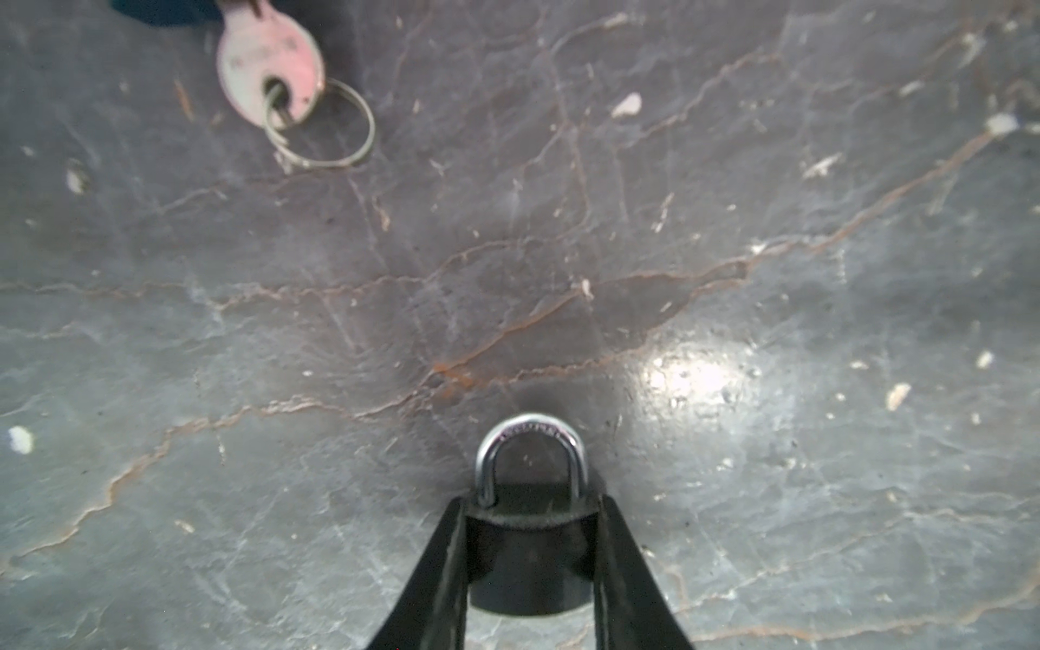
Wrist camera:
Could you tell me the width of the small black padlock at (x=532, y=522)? About 3.1 cm, judging by the image.
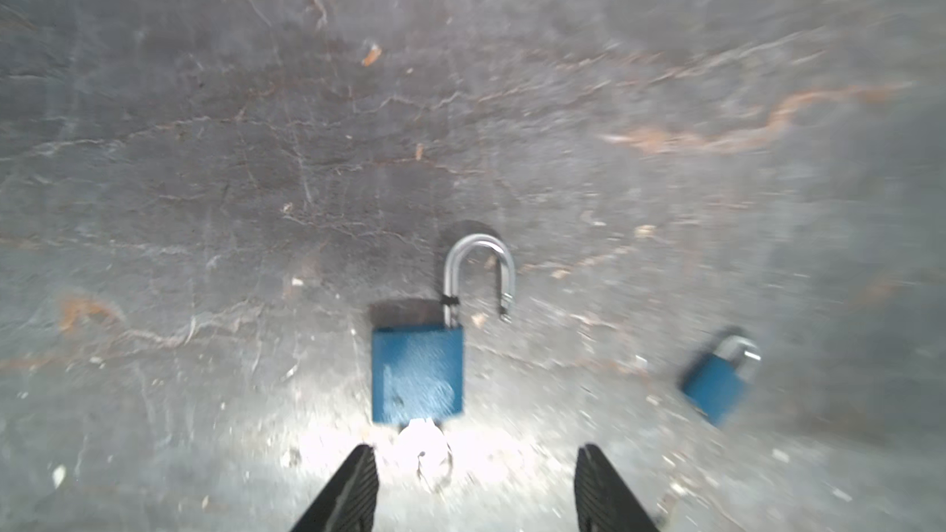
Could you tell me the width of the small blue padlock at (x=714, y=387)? About 2.5 cm, judging by the image.
